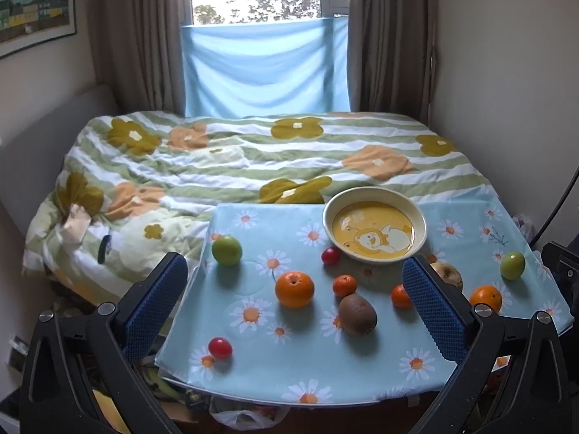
(1) For a 0.02 m opening, is the green apple @ <226, 249> narrow enough? Answer yes or no.
Solution: no
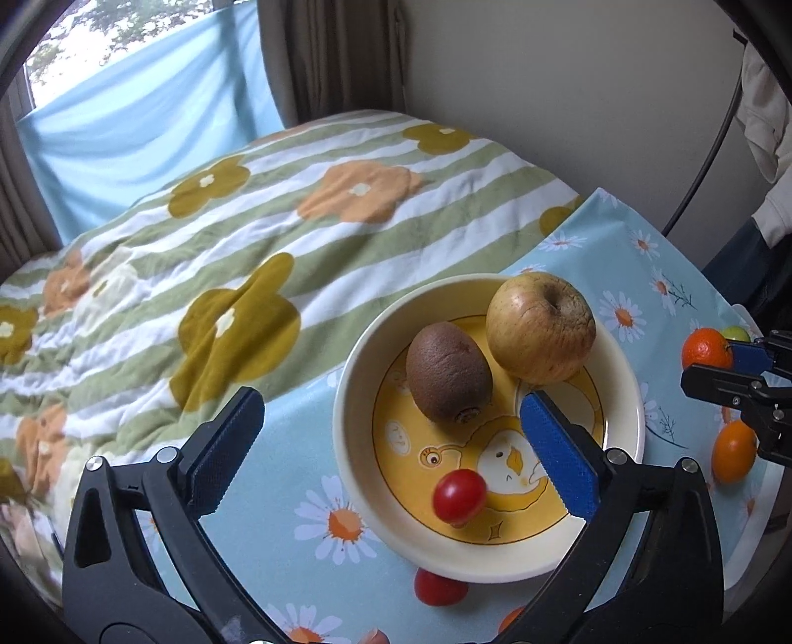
(2) For a 0.12 m opening, is the kiwi narrow enough? Answer yes or no.
Solution: yes
